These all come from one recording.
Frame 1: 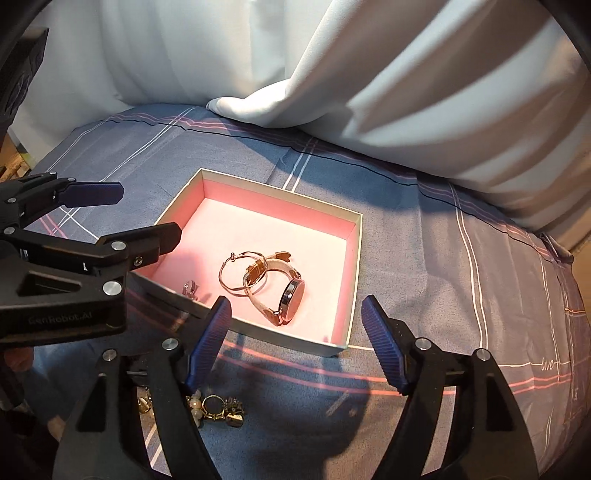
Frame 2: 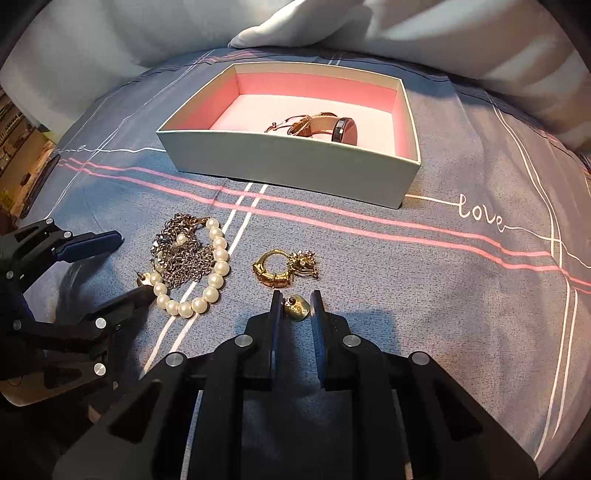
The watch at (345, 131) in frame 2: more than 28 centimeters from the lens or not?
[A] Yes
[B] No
[B] No

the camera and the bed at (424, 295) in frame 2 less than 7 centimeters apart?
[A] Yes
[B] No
[B] No

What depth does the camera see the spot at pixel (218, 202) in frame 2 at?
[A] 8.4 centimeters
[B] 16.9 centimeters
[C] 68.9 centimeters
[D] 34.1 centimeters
[B] 16.9 centimeters

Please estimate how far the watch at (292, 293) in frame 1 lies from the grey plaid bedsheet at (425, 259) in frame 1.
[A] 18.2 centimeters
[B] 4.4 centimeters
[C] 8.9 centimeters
[A] 18.2 centimeters

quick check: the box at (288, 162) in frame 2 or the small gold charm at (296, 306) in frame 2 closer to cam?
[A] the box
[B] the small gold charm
[B] the small gold charm

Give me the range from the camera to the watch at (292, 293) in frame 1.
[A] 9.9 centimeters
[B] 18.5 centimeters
[B] 18.5 centimeters

